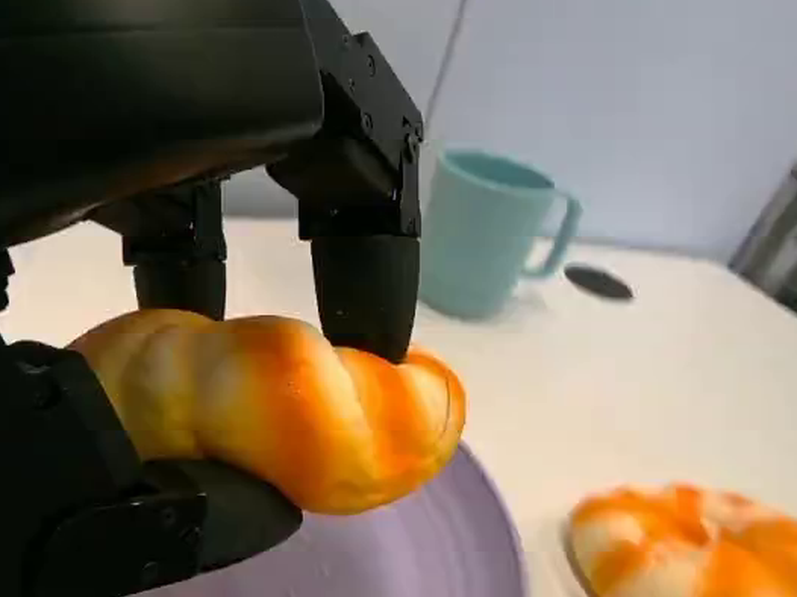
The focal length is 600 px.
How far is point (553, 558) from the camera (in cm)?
24.1
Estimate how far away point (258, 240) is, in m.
0.430
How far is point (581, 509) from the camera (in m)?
0.239
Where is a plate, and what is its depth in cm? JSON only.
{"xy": [423, 571], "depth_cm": 21.5}
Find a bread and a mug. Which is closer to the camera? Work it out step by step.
Bread: pixel (682, 565), depth: about 20.3 cm
Mug: pixel (491, 202), depth: about 34.3 cm
Depths: 20.3 < 34.3
Closer to the camera: bread
